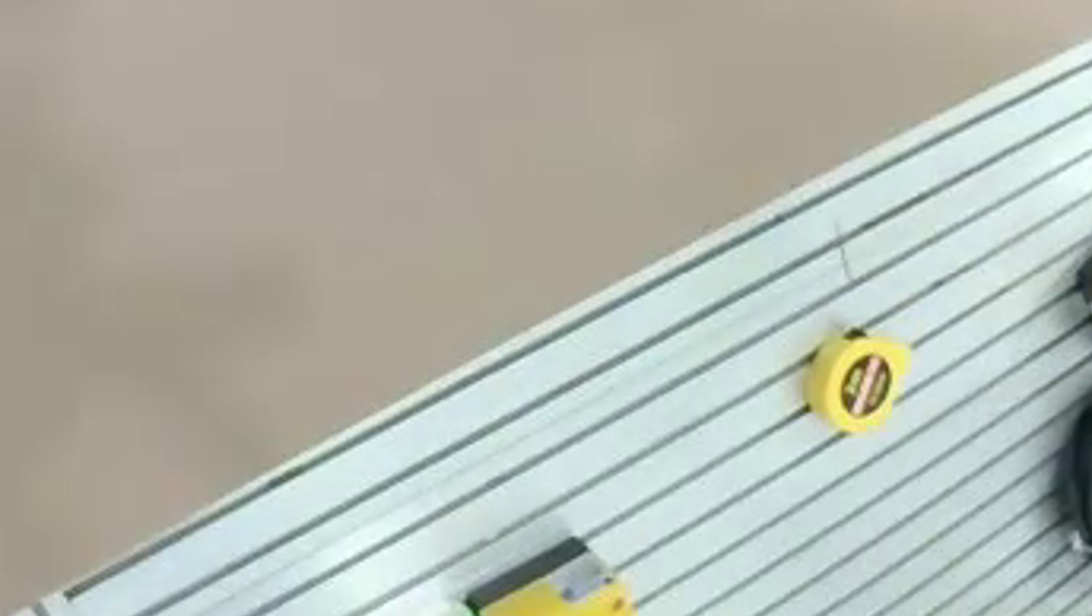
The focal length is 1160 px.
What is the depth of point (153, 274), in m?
0.377
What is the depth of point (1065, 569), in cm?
85.2
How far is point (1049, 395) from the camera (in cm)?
77.4
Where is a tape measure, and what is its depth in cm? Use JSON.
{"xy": [855, 369], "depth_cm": 66.5}
